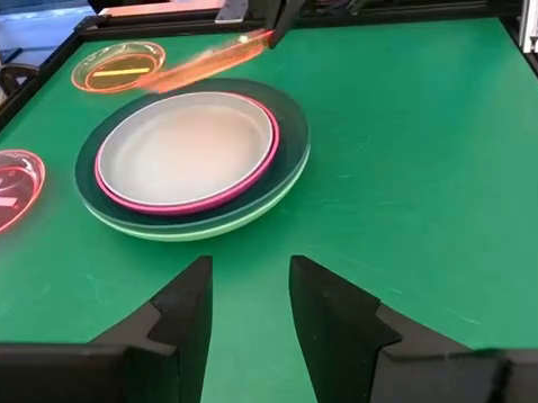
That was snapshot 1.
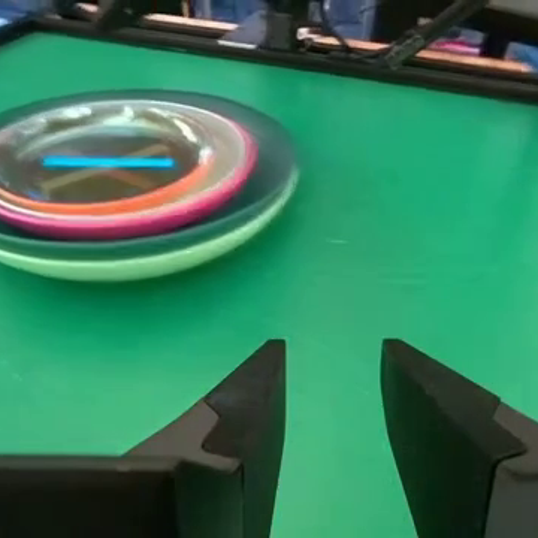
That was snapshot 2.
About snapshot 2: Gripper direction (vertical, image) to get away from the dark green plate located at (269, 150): down.
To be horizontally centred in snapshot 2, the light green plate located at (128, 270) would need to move right.
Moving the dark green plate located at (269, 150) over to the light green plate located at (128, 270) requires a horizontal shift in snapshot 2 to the left.
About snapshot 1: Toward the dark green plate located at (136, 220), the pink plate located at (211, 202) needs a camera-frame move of 6.5cm left, 1.7cm down and 0.6cm forward.
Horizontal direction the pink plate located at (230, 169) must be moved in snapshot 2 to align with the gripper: right.
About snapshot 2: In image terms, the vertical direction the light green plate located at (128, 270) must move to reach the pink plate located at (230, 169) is up.
